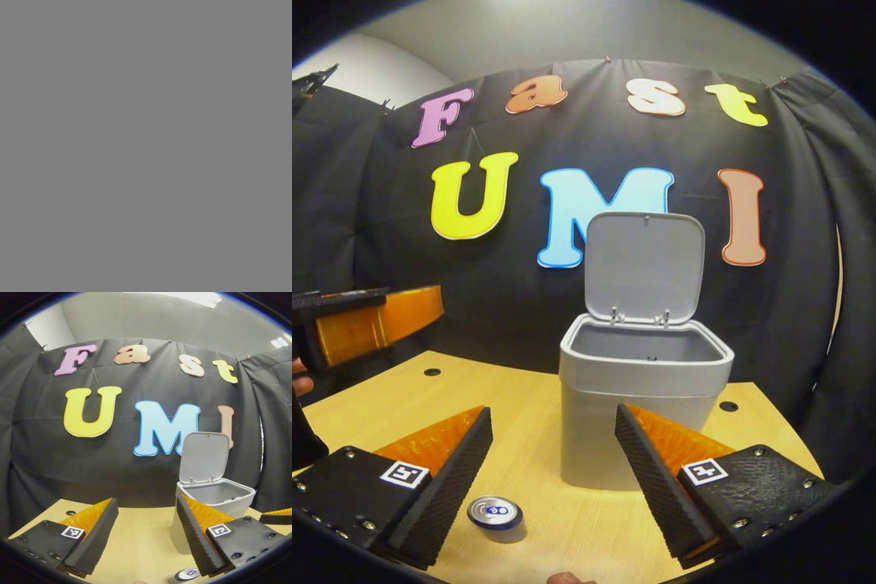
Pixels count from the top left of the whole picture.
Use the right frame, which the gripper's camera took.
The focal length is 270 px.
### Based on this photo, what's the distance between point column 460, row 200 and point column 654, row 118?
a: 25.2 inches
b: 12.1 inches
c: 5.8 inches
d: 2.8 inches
a

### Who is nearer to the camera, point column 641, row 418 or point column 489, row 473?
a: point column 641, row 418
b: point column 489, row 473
a

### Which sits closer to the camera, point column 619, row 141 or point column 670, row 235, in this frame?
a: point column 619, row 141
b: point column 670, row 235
b

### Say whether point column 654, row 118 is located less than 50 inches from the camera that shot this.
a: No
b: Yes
b

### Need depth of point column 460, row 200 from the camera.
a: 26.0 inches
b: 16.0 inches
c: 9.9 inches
a

